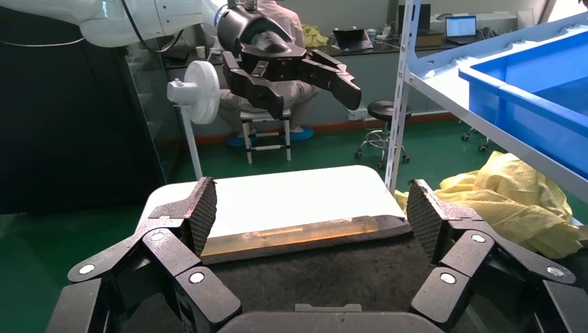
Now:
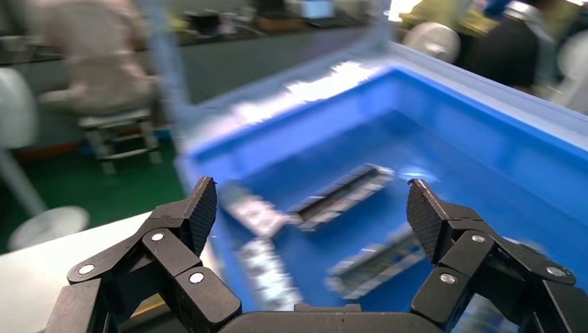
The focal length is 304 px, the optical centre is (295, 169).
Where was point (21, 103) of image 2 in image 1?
[211, 88]
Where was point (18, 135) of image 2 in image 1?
[205, 113]
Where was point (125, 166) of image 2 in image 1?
[262, 159]
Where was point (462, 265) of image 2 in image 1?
on the gripper
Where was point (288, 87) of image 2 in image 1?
[513, 46]
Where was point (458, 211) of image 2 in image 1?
on the gripper
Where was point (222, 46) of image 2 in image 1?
[362, 59]
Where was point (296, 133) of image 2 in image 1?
[565, 61]
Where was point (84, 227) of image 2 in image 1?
hidden
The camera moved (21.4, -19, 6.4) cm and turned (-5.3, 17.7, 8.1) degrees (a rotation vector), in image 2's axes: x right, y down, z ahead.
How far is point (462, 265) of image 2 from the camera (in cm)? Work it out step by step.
Match in image 1: it moves with the camera, so can't triangulate
Depth by eye ~ 8.7 cm
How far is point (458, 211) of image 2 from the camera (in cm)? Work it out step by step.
Match in image 1: it moves with the camera, so can't triangulate
Depth by eye ~ 11.9 cm
